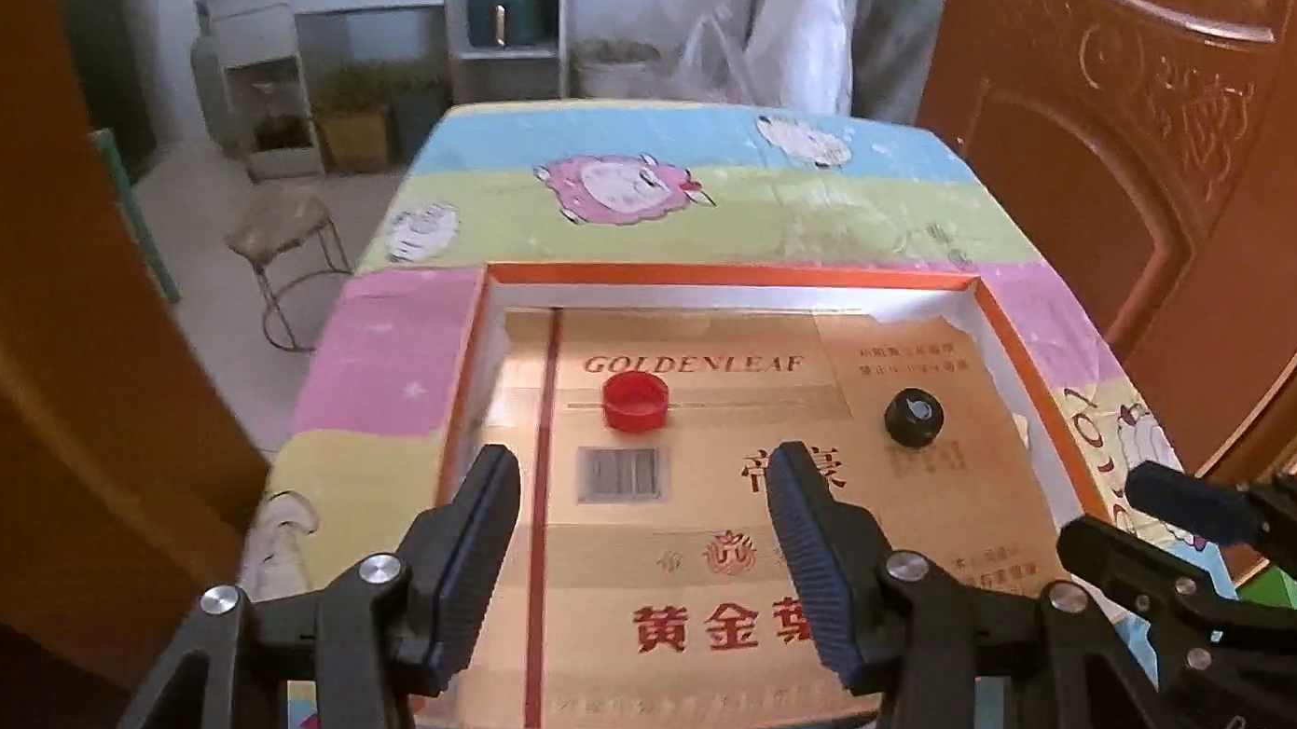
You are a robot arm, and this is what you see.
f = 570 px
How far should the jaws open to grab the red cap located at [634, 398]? 3.0 centimeters
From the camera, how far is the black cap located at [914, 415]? 25.4 centimeters
